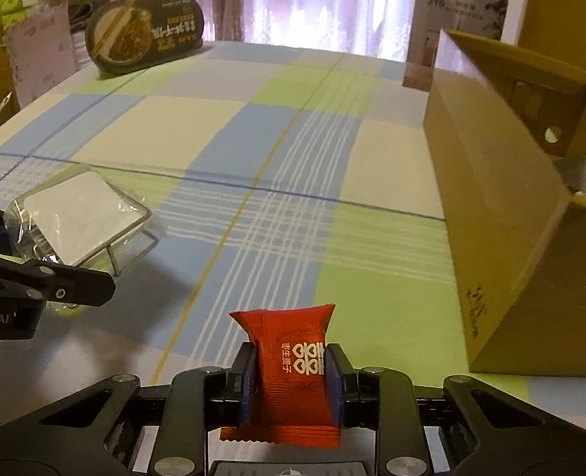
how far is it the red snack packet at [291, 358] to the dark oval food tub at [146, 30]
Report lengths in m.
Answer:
0.618
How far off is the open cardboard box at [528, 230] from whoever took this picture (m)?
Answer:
0.164
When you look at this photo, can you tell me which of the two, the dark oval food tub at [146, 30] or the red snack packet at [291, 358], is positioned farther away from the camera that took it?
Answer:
dark oval food tub
